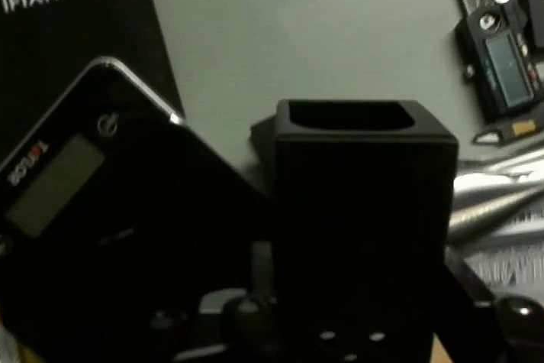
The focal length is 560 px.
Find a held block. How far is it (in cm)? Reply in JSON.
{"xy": [362, 228], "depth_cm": 14.1}
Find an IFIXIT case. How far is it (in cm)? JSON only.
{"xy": [49, 37], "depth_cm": 31.2}
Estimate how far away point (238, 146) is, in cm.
33.8
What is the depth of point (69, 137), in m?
0.307
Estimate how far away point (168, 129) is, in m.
0.306
